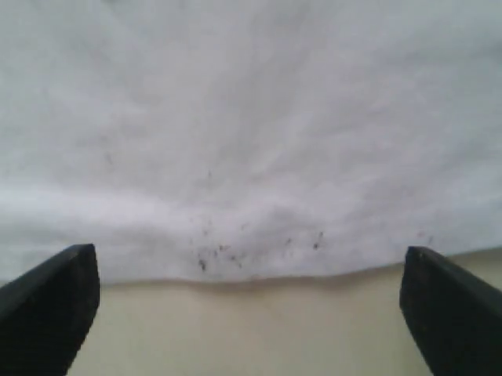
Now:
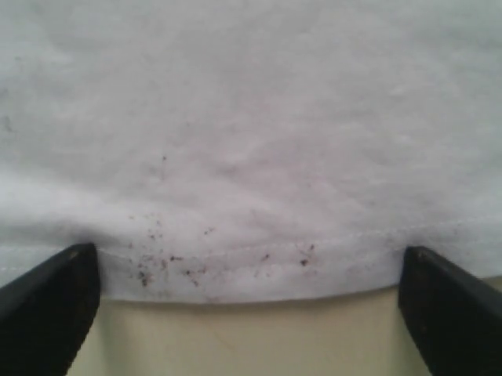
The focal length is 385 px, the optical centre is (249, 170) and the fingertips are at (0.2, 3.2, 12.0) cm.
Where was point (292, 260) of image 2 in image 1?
[307, 244]
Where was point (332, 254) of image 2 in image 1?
[338, 238]
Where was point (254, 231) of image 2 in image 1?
[278, 222]
